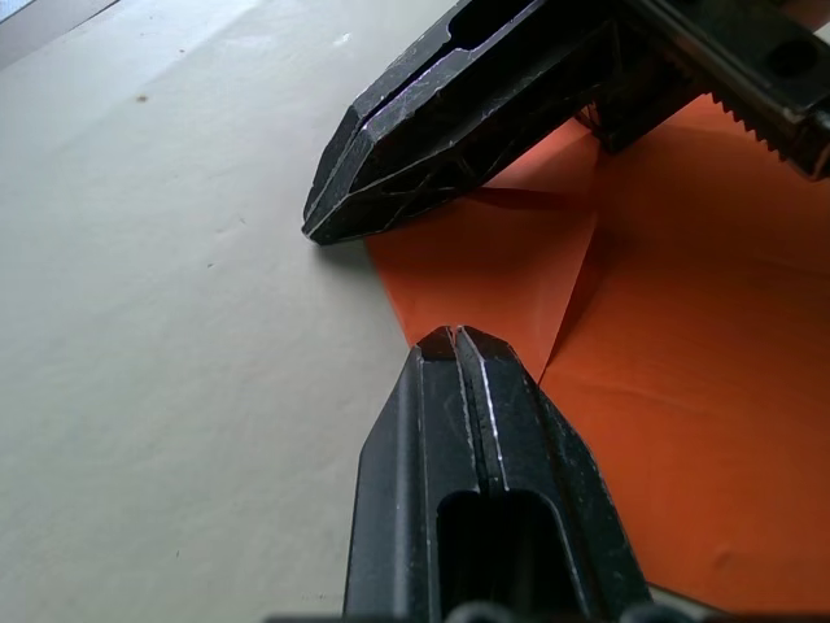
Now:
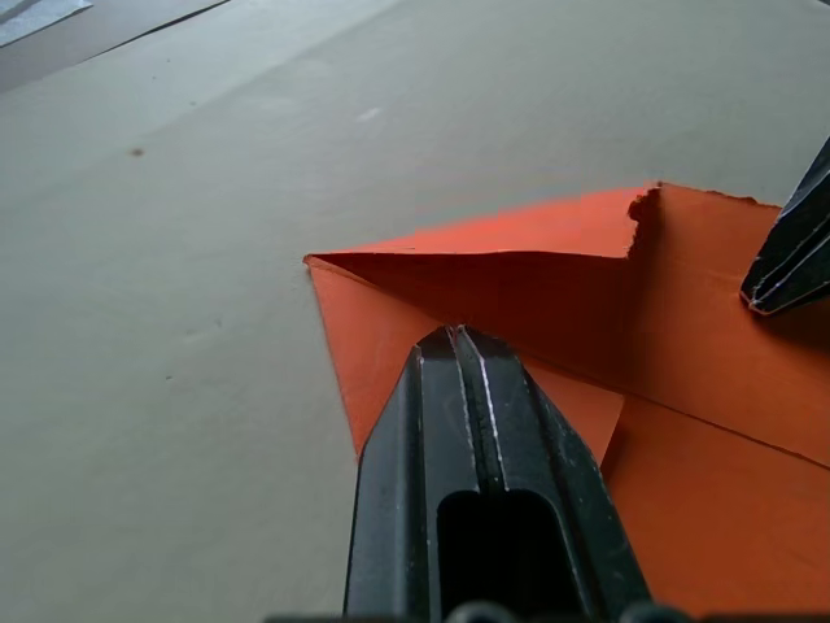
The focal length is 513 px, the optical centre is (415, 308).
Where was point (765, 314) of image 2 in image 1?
moved
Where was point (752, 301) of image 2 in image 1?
moved
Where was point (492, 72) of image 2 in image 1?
out of view
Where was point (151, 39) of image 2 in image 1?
[131, 0]
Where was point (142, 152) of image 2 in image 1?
[145, 98]
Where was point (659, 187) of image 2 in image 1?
moved
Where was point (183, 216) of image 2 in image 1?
[192, 143]
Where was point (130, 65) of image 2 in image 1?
[117, 26]
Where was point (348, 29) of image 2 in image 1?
out of view
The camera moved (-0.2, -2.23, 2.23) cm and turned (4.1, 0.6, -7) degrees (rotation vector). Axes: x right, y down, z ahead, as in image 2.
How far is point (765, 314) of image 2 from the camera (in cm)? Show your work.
In image 1: it moved, so can't triangulate
Depth by eye: about 11.3 cm
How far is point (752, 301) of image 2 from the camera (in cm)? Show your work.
In image 1: it moved, so can't triangulate
Depth by eye: about 11.4 cm
